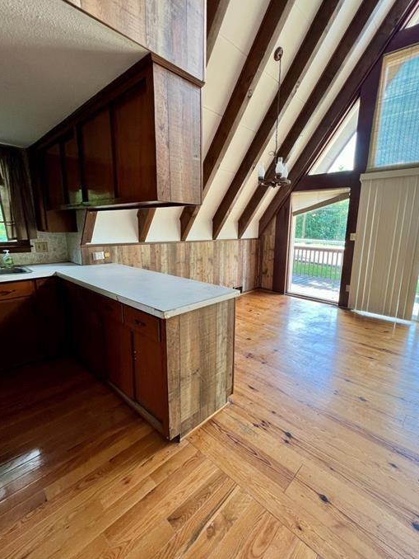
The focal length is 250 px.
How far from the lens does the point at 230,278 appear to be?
4.98 meters

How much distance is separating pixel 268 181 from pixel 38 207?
2.62m

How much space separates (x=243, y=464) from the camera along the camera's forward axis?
1523mm

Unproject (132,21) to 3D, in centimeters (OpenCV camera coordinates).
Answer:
(-37, -126, 122)

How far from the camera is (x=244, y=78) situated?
8.39 ft

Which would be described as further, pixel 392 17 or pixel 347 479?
pixel 392 17

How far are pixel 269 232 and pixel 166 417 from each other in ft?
14.5

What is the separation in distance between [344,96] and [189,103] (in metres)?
3.39

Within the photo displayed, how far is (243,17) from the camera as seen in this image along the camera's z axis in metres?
2.19

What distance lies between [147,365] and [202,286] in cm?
67

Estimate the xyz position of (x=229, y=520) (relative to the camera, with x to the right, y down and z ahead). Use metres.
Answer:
(0.10, 1.17, 1.23)

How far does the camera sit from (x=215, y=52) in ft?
7.53

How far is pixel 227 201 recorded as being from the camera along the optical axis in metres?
3.97

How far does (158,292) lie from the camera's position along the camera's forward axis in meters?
1.78

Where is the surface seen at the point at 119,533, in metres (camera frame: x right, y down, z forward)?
(-0.41, 1.17, 1.19)

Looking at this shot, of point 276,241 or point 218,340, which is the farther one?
point 276,241

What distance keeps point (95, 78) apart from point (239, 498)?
258cm

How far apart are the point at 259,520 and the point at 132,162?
211cm

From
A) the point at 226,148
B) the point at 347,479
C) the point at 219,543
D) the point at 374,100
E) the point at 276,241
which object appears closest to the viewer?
the point at 219,543

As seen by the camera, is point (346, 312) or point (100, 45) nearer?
point (100, 45)

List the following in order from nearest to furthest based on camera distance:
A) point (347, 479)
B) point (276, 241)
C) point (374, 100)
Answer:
point (347, 479)
point (374, 100)
point (276, 241)

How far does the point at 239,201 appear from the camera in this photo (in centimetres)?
434

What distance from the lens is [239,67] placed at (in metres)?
2.54
